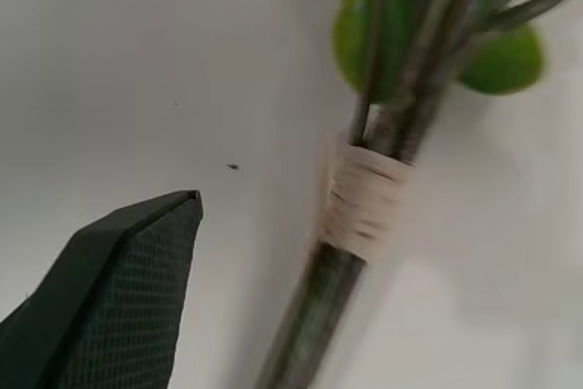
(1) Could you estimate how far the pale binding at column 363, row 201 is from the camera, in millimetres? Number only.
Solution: 133
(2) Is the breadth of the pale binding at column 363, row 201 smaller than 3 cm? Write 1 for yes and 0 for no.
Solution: 1
